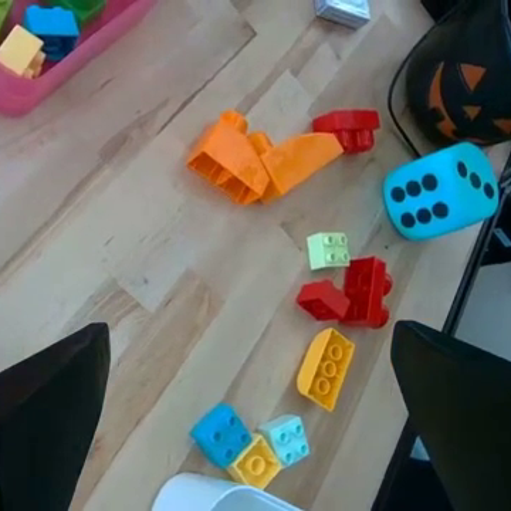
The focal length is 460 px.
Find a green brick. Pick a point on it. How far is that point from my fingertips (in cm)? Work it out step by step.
Where the fingertips would meet: at (255, 340), depth ≈ 11.0 cm
Green brick: at (327, 243), depth ≈ 41.8 cm
Ahead = object depth - fingertip depth = 41.8 - 11.0 = 30.8 cm
Right of the fingertips ≈ 9.4 cm
Down from the fingertips ≈ -3.4 cm
Total distance = sqrt(ahead^2 + right^2 + down^2) = sqrt(30.8^2 + 9.4^2 + (-3.4)^2) = 32.4 cm
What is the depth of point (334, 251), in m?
0.419
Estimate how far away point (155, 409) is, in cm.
33.4
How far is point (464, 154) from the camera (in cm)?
44.8
